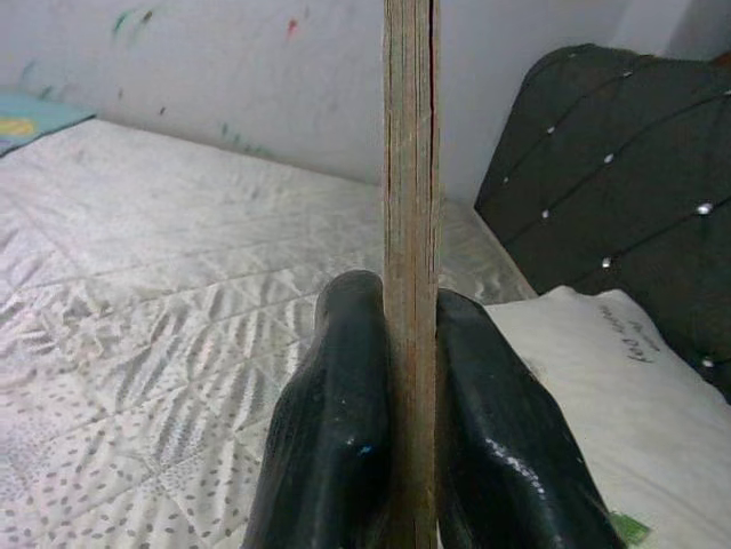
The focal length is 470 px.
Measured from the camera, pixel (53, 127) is 118.2 cm away.
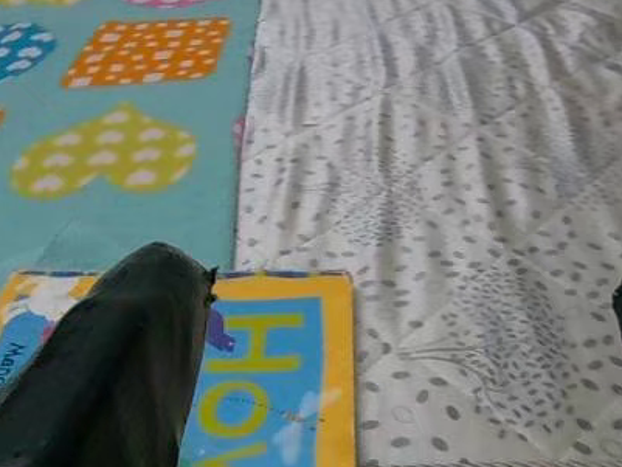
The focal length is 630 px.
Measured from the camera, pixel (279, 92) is 53.1 cm away.
